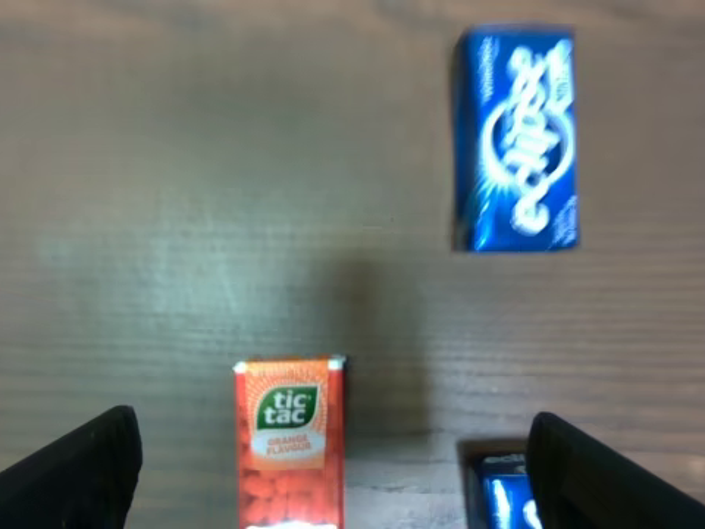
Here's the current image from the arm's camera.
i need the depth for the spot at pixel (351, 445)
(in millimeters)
177 millimeters
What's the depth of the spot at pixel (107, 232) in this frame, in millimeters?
174 millimeters
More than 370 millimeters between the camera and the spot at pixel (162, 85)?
No
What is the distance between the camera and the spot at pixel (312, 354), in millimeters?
178 millimeters
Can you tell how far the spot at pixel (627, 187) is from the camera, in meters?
0.193 meters
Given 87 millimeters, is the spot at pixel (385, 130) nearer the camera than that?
No
